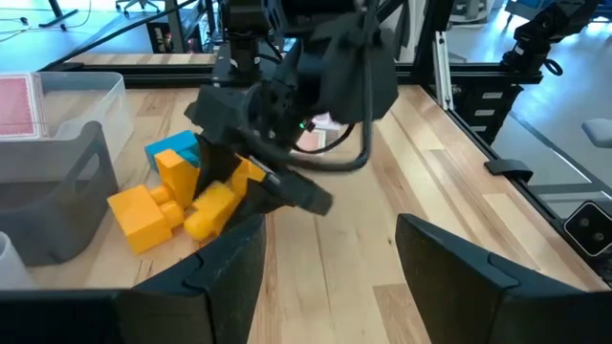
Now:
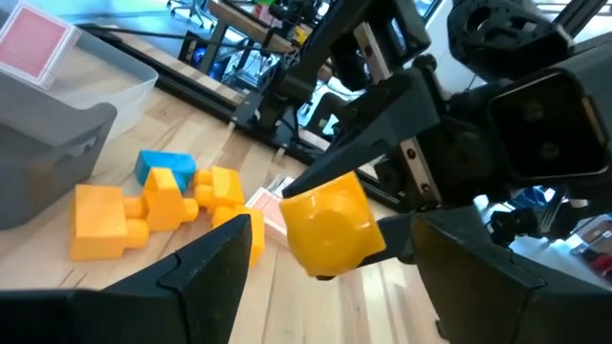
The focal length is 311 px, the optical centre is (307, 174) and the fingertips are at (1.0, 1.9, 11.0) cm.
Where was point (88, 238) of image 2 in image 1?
[136, 233]
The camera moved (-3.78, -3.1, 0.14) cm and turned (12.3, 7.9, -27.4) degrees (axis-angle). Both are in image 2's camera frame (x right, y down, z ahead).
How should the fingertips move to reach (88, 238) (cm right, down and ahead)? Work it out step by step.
Same point in image 1: (136, 233)
Lens distortion: small
Without the rotation = (136, 233) rotated by (-12.3, -7.9, 27.4) degrees = (42, 202)
Parallax in x = 42 - 88 = -46 px
Pixels from centre = 42 - 307 = -265 px
Depth = (focal length × move right - pixels from centre × move ahead) / parallax = (311 × (-3.78) - (-265) × 0.14) / (-46) = (-1175.58 - (-37.1)) / (-46) = -1138.48 / (-46) = 24.7 cm
Right of the camera ≈ -17.7 cm
Down from the camera ≈ 5.1 cm
From the fingertips = (right, down, depth) - fingertips = (-17.7, 5.1, 24.7) - (1.0, 1.9, 11.0) = (-18.7, 3.2, 13.7) cm
Would the fingertips close on that exact spot? no
